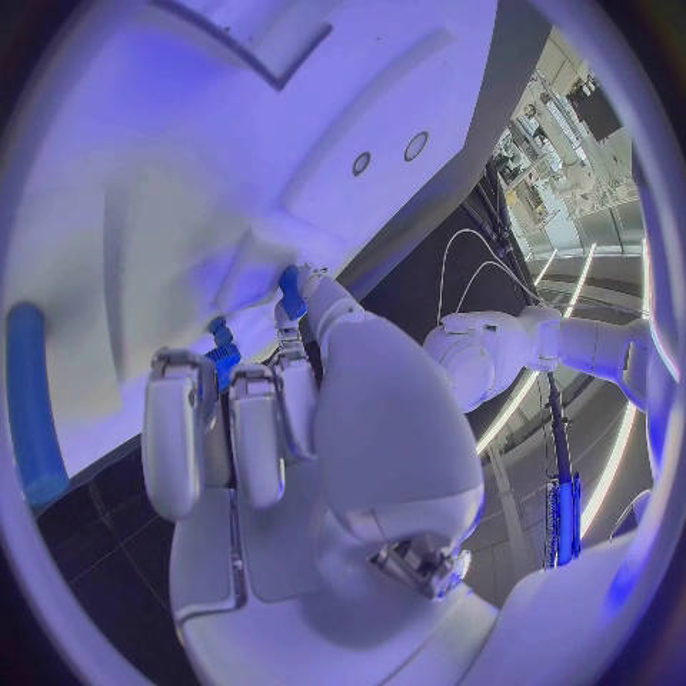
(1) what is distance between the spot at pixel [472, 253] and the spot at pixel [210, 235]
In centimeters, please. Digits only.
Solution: 78.2
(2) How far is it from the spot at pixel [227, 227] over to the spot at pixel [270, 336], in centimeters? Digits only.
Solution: 19.0
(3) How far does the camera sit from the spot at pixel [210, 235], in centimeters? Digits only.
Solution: 7.0
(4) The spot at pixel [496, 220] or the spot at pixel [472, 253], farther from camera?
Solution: spot at pixel [472, 253]
